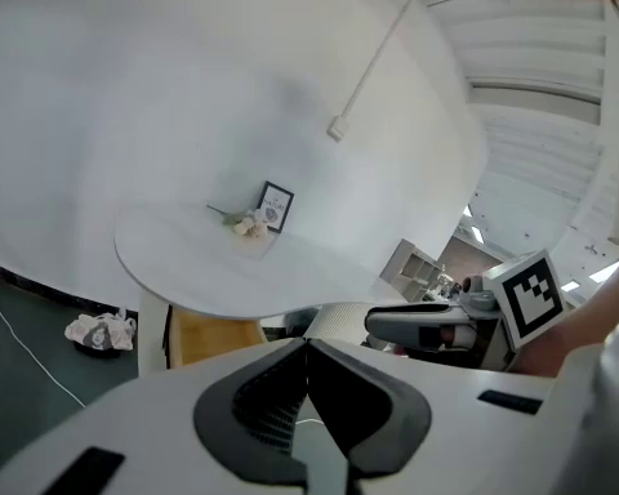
distance camera to the spot at pixel (347, 249): 127 cm
measured depth of the spot at pixel (471, 126): 133 cm
nearer the camera, the spot at pixel (462, 183) or the spot at pixel (408, 330): The spot at pixel (408, 330)
